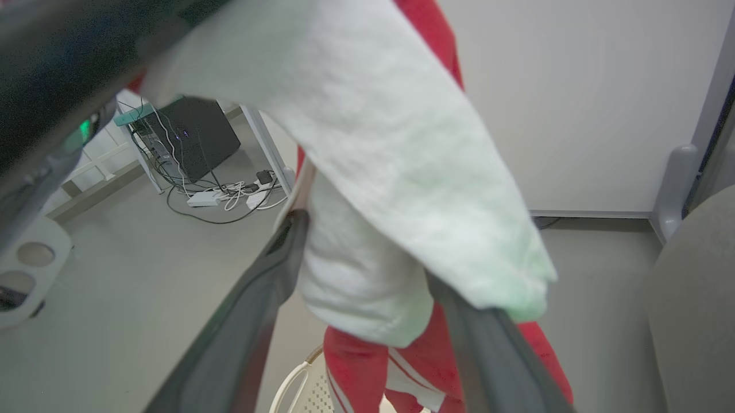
depth of pixel <190, 194>
In m, please.
approximately 1.53 metres

What is the depth value of pixel <566, 199>? In m, please.
approximately 0.64 metres

What distance is pixel <502, 141> from the camera at? In m, please.
approximately 0.61 metres

